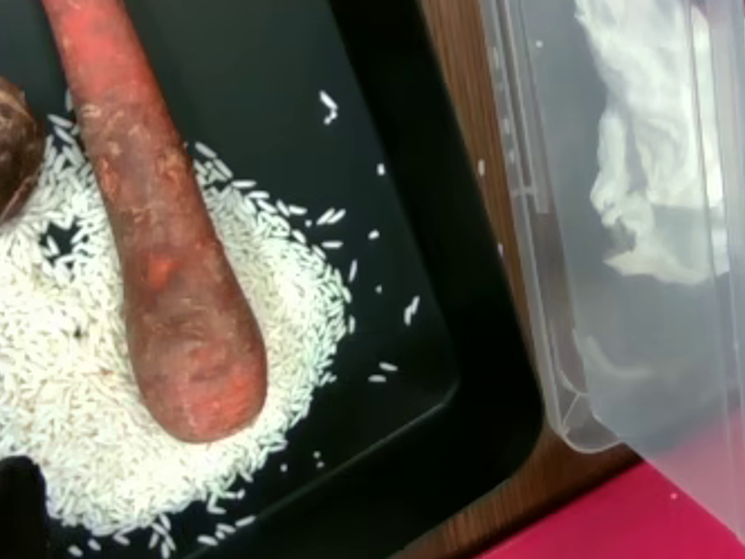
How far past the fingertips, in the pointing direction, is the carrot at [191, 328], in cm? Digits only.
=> 8.9
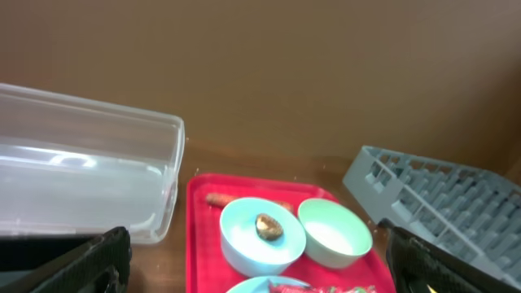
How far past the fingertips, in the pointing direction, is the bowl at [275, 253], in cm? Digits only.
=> 19.7
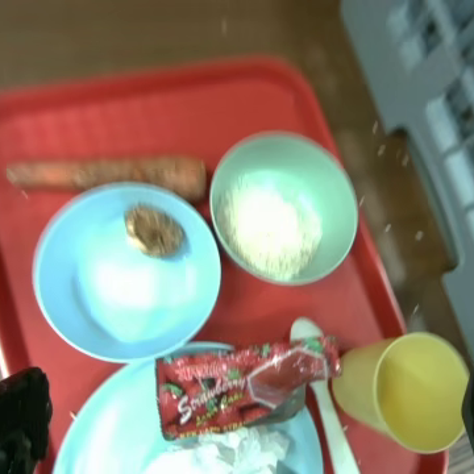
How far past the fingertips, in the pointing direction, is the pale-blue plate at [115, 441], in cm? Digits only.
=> 13.3
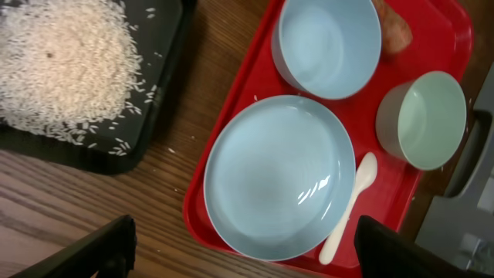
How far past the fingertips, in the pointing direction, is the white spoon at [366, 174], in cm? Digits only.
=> 20.4
